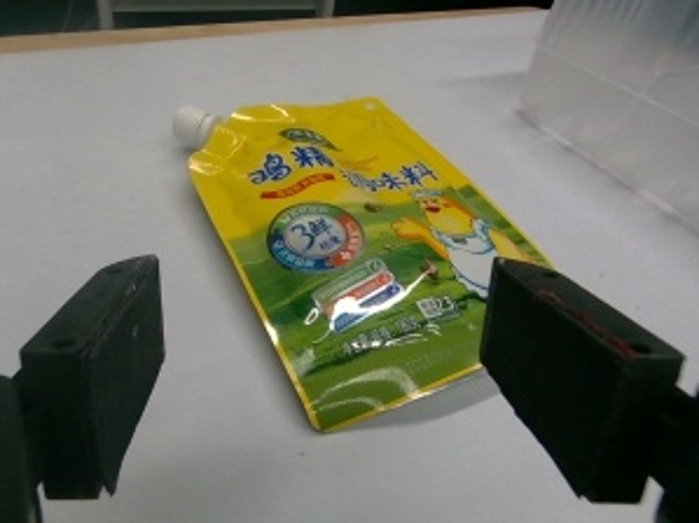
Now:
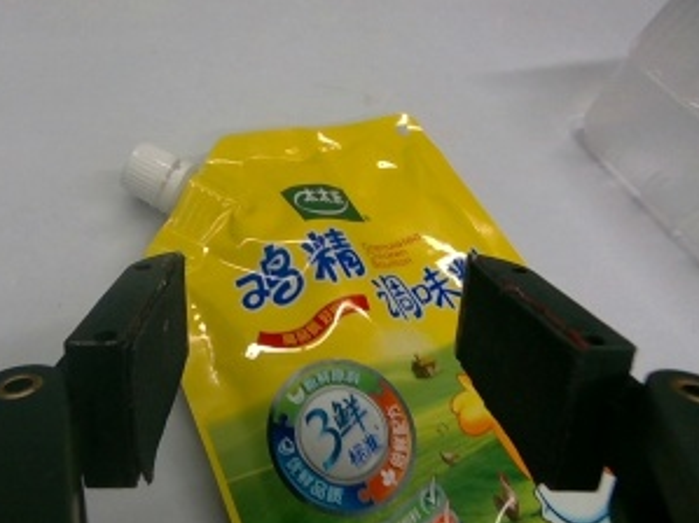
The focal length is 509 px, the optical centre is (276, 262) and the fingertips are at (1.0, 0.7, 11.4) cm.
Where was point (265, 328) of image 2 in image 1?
[265, 189]
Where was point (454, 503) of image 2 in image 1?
[391, 268]
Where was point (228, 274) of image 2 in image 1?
[242, 170]
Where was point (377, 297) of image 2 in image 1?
[342, 177]
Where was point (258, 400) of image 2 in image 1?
[261, 224]
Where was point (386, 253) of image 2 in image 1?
[354, 164]
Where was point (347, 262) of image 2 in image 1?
[321, 159]
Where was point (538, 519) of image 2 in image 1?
[453, 281]
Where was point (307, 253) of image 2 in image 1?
[294, 156]
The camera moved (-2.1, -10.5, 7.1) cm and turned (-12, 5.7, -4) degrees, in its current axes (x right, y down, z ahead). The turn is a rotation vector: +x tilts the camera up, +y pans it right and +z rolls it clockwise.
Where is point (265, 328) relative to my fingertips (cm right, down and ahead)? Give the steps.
Same point in image 1: (265, 189)
Lens distortion: small
Without the rotation = (265, 189) rotated by (12, -5.7, 4) degrees = (221, 72)
Parallax in y = 72 − 328 = -256 px
Pixels from centre = 72 − 262 = -190 px
Depth = (focal length × move down − pixels from centre × move ahead) / parallax = (509 × (-10.5) − (-190) × 7.1) / (-256) = (-5344.5 − (-1349)) / (-256) = -3995.5 / (-256) = 15.6 cm
Right of the camera = (x − centre x) × depth / focal length = (265 − 276) × 15.6 / 509 = -0.3 cm
Down from the camera = (y − centre y) × depth / focal length = (328 − 262) × 15.6 / 509 = 2.0 cm
From the fingertips = (right, down, depth) − fingertips = (-0.3, 2.0, 15.6) − (1.0, 0.7, 11.4) = (-1.3, 1.3, 4.2) cm
Is that point where the fingertips would close? no
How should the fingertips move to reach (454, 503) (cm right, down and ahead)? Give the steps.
Same point in image 1: (391, 268)
Lens distortion: small
Without the rotation = (391, 268) rotated by (12, -5.7, 4) degrees = (343, 167)
Parallax in y = 167 − 503 = -336 px
Pixels from centre = 167 − 262 = -95 px
Depth = (focal length × move down − pixels from centre × move ahead) / parallax = (509 × (-10.5) − (-95) × 7.1) / (-336) = (-5344.5 − (-674.5)) / (-336) = -4670 / (-336) = 13.9 cm
Right of the camera = (x − centre x) × depth / focal length = (454 − 276) × 13.9 / 509 = 4.9 cm
Down from the camera = (y − centre y) × depth / focal length = (503 − 262) × 13.9 / 509 = 6.6 cm
From the fingertips = (right, down, depth) − fingertips = (4.9, 6.6, 13.9) − (1.0, 0.7, 11.4) = (3.9, 5.9, 2.5) cm
Is that point where the fingertips would close? no
